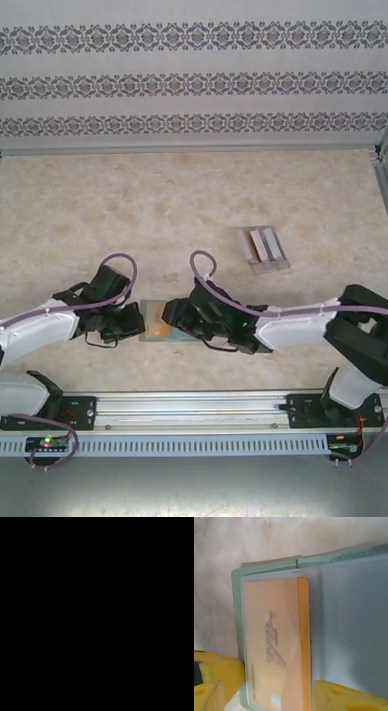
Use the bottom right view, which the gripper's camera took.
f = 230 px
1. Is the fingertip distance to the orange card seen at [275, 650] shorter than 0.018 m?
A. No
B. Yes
A
